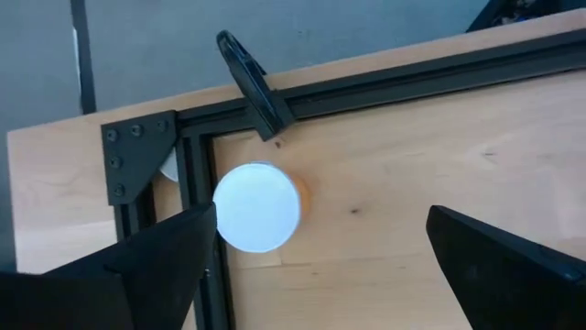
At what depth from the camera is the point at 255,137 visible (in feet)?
0.724

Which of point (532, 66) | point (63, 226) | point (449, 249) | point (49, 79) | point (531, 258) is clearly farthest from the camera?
point (49, 79)

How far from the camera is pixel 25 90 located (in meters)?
1.328

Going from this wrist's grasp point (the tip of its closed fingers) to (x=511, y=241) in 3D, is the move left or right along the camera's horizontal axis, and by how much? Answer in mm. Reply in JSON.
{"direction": "right", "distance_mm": 44}

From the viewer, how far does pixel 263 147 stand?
0.219 meters

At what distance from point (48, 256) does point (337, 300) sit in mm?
249

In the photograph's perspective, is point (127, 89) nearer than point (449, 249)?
No

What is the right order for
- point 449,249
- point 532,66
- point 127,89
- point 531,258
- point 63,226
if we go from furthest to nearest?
point 127,89, point 63,226, point 532,66, point 449,249, point 531,258

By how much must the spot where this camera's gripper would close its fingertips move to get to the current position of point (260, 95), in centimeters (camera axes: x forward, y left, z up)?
(7.4, 3.2, 6.4)

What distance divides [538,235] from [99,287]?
0.229 meters

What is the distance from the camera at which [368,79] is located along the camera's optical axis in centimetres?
18.6

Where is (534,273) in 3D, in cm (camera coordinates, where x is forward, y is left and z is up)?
(6.5, -5.2, -2.3)

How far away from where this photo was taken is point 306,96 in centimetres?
19.5

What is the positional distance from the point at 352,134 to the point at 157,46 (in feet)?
4.000

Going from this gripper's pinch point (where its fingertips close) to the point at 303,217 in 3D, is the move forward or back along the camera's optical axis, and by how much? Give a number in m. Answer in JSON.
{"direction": "forward", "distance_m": 0.098}

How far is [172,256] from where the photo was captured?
0.075 m

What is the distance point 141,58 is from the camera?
1190 mm

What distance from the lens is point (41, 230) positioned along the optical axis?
25.7 cm

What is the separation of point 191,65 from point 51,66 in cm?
70.7

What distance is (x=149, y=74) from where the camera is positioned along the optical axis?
118.0cm

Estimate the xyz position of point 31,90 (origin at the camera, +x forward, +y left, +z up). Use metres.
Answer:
(1.321, 1.190, 0.349)

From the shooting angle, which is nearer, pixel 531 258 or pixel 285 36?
pixel 531 258

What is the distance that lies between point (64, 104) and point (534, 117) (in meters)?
1.611

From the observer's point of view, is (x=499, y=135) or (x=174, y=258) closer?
(x=174, y=258)

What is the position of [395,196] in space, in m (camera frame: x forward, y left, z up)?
(0.200, -0.067, -0.020)

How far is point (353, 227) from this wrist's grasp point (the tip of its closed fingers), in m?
0.103

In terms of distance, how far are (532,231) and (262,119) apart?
18.4cm
